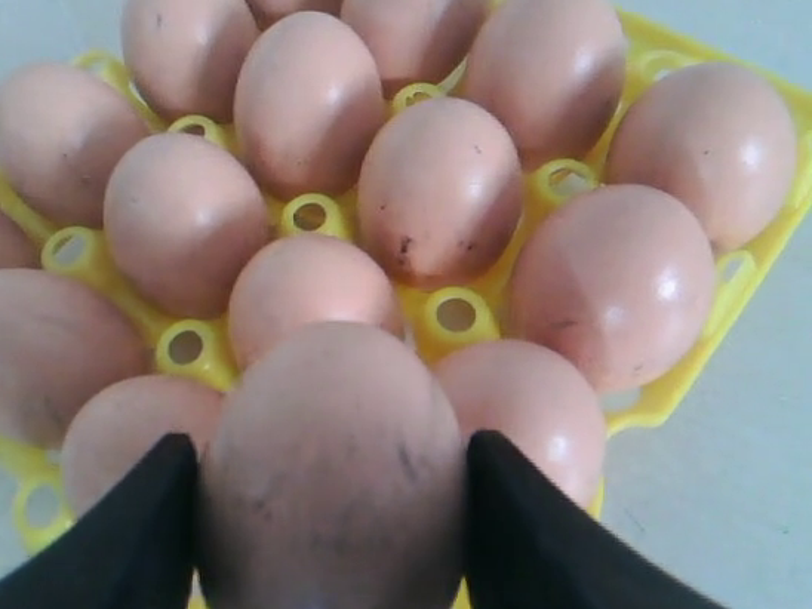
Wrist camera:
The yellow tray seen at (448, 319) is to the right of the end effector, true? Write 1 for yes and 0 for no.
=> 1
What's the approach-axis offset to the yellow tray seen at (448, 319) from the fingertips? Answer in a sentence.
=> The fingertips would draw even with the yellow tray seen at (448, 319) after a forward move of 6.8 cm.
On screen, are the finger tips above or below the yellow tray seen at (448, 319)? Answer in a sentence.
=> The finger tips appear below the yellow tray seen at (448, 319) in the shot.
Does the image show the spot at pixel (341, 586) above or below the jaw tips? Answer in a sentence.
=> In the image, the spot at pixel (341, 586) is below the jaw tips.
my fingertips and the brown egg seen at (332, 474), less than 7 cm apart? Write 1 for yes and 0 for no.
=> 1
